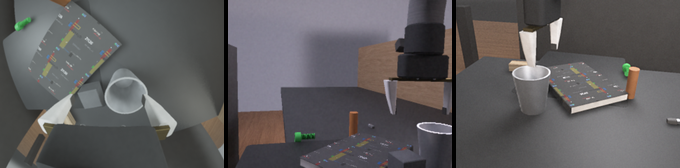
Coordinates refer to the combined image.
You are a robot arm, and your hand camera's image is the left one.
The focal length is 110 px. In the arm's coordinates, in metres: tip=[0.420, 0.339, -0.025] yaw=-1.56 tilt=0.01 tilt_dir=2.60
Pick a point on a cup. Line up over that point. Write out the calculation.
Cup: pixel (124, 92)
Going straight down, the gripper lands at: (108, 88)
Gap right in the image ≈ 0.035 m
Gap up in the image ≈ -0.039 m
Image right, in the arm's axes = (cos(yaw), sin(yaw)) = (cos(-1.56), sin(-1.56)) = (0.011, -1.000)
Image up, in the arm's axes = (-sin(yaw), cos(yaw)) = (1.000, 0.011)
Move = gap right · image right + gap up · image up = 0.035 · (0.011, -1.000) + (-0.039) · (1.000, 0.011) = (-0.039, -0.035) m
Goal = tip + move = (0.420, 0.339) + (-0.039, -0.035) = (0.381, 0.304) m
Length of the move = √((-0.039)² + (-0.035)²) = 0.052 m
Lined up before the move (within 0.02 m)? 0.052 ≥ 0.02, so no
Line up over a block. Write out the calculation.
Block: pixel (91, 95)
Going straight down, the gripper lands at: (108, 88)
Gap right in the image ≈ -0.039 m
Gap up in the image ≈ -0.034 m
Image right, in the arm's axes = (cos(yaw), sin(yaw)) = (cos(-1.56), sin(-1.56)) = (0.011, -1.000)
Image up, in the arm's axes = (-sin(yaw), cos(yaw)) = (1.000, 0.011)
Move = gap right · image right + gap up · image up = -0.039 · (0.011, -1.000) + (-0.034) · (1.000, 0.011) = (-0.034, 0.039) m
Goal = tip + move = (0.420, 0.339) + (-0.034, 0.039) = (0.386, 0.378) m
Length of the move = √((-0.034)² + 0.039²) = 0.052 m
Lined up before the move (within 0.02 m)? 0.052 ≥ 0.02, so no
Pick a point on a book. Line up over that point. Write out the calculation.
Book: pixel (71, 51)
Going straight down, the gripper lands at: (108, 88)
Gap right in the image ≈ -0.084 m
Gap up in the image ≈ 0.059 m
Image right, in the arm's axes = (cos(yaw), sin(yaw)) = (cos(-1.56), sin(-1.56)) = (0.011, -1.000)
Image up, in the arm's axes = (-sin(yaw), cos(yaw)) = (1.000, 0.011)
Move = gap right · image right + gap up · image up = -0.084 · (0.011, -1.000) + 0.059 · (1.000, 0.011) = (0.058, 0.085) m
Goal = tip + move = (0.420, 0.339) + (0.058, 0.085) = (0.478, 0.424) m
Length of the move = √(0.058² + 0.085²) = 0.103 m
Lined up before the move (within 0.02 m)? 0.103 ≥ 0.02, so no
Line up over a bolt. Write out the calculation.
Bolt: pixel (21, 24)
Going straight down, the gripper lands at: (108, 88)
Gap right in the image ≈ -0.231 m
Gap up in the image ≈ 0.157 m
Image right, in the arm's axes = (cos(yaw), sin(yaw)) = (cos(-1.56), sin(-1.56)) = (0.011, -1.000)
Image up, in the arm's axes = (-sin(yaw), cos(yaw)) = (1.000, 0.011)
Move = gap right · image right + gap up · image up = -0.231 · (0.011, -1.000) + 0.157 · (1.000, 0.011) = (0.154, 0.233) m
Goal = tip + move = (0.420, 0.339) + (0.154, 0.233) = (0.574, 0.572) m
Length of the move = √(0.154² + 0.233²) = 0.279 m
Lined up before the move (within 0.02 m)? 0.279 ≥ 0.02, so no
